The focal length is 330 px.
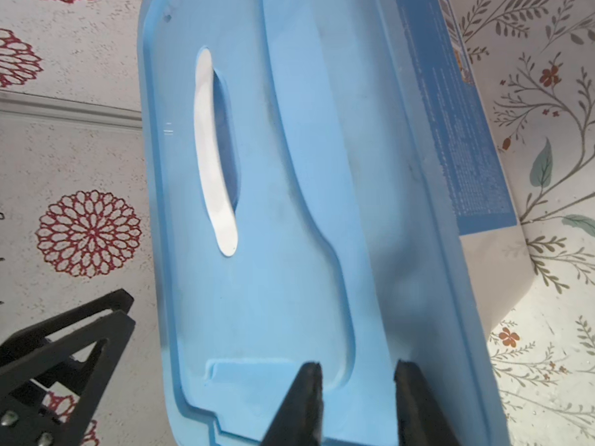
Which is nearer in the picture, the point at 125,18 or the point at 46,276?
the point at 125,18

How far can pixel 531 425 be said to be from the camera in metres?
0.23

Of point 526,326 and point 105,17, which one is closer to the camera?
point 526,326

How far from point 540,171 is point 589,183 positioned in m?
0.03

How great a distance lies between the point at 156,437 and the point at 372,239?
0.83 metres

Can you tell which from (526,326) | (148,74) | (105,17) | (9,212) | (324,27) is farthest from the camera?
(9,212)

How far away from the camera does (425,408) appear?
0.07m

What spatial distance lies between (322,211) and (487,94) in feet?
0.66

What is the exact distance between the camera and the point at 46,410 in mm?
224

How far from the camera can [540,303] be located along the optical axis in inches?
8.49

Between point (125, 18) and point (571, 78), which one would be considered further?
point (125, 18)

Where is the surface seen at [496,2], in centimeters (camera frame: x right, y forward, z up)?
(15.5, 22.4, 16.3)

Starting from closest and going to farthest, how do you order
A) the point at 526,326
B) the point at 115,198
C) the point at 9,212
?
the point at 526,326 → the point at 9,212 → the point at 115,198

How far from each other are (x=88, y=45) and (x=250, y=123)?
0.62 meters

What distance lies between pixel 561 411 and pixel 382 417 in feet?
0.63

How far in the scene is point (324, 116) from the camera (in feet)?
0.39

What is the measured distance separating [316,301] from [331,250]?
0.070ft

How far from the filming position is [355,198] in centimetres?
11.0

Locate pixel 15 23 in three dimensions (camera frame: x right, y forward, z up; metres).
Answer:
(-0.416, 0.568, 0.287)

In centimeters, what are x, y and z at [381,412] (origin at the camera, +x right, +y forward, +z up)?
(2.9, 11.2, -5.8)

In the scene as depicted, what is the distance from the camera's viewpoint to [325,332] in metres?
0.13

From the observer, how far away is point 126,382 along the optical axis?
76.5 cm

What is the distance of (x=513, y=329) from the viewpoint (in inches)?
9.16
